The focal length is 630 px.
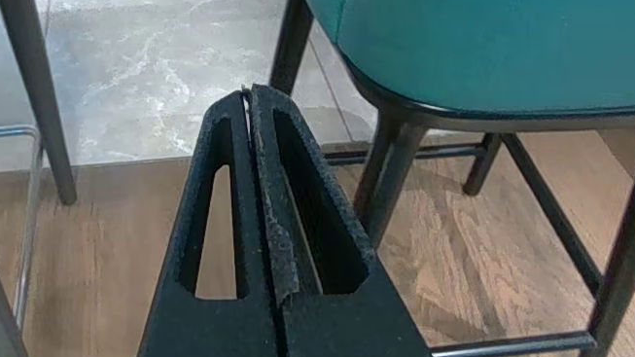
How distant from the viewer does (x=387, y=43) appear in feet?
1.458

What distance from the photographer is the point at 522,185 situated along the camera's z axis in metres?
1.202

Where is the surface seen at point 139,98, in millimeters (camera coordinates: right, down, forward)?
(-369, -166, 1252)

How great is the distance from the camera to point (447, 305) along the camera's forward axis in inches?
40.05

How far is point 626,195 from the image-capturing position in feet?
4.036

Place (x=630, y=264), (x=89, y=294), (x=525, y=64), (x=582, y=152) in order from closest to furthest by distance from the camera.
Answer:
(x=525, y=64) < (x=630, y=264) < (x=89, y=294) < (x=582, y=152)

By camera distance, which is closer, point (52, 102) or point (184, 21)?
point (52, 102)

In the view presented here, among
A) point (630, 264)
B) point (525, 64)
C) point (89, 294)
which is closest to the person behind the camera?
point (525, 64)

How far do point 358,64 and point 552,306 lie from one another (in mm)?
702

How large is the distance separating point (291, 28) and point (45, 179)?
1.910 feet

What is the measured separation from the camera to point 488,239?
1.112 m

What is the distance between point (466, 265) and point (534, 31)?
710 millimetres

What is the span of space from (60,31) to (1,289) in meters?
0.988

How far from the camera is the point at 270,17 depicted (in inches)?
59.59

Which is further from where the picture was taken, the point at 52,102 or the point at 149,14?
the point at 149,14

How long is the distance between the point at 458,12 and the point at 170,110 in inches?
36.52

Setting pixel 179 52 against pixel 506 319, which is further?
pixel 179 52

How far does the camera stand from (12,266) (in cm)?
95.1

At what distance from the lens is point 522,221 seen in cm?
114.7

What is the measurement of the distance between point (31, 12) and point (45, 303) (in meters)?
0.460

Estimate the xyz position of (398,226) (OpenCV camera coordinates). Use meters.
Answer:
(0.132, 0.078, 1.109)

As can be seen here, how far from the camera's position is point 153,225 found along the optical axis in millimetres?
1047

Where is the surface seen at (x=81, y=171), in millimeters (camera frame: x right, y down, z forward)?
(-432, -11, 1093)
